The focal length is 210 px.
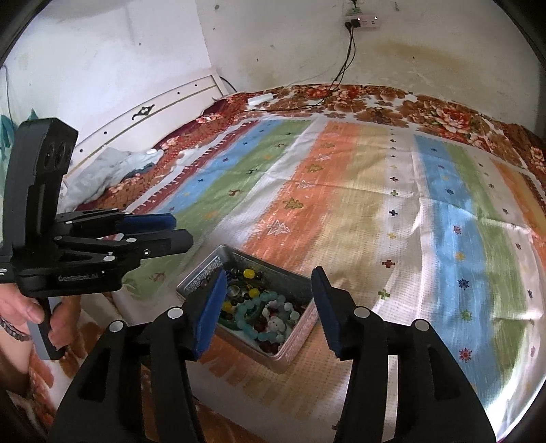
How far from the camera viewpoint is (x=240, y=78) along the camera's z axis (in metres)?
1.128

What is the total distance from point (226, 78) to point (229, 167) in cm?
104.2

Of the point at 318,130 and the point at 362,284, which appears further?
the point at 318,130

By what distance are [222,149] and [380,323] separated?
0.711 m

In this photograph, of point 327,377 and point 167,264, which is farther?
point 167,264

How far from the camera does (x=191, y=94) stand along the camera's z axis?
103.0cm

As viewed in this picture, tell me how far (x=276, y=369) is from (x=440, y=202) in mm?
415

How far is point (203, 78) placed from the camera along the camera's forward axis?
3.510ft

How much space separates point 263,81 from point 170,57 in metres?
0.612

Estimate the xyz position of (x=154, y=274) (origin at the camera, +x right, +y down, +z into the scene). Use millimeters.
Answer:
(-207, 91, 320)

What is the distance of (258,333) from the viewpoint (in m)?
0.226

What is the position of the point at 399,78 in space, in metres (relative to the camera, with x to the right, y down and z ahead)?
(0.628, -0.720, 0.708)

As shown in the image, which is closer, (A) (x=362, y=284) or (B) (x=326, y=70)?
(A) (x=362, y=284)

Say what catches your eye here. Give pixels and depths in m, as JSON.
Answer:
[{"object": "small metal tin", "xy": [198, 276], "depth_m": 0.243}, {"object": "white bear charm", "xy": [275, 324], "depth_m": 0.228}, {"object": "headboard", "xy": [147, 116], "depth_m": 0.845}]

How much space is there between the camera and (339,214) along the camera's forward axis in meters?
0.365

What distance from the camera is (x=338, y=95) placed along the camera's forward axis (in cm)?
86.8

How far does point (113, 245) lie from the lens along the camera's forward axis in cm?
10.2

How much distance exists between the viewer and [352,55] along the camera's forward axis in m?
0.743
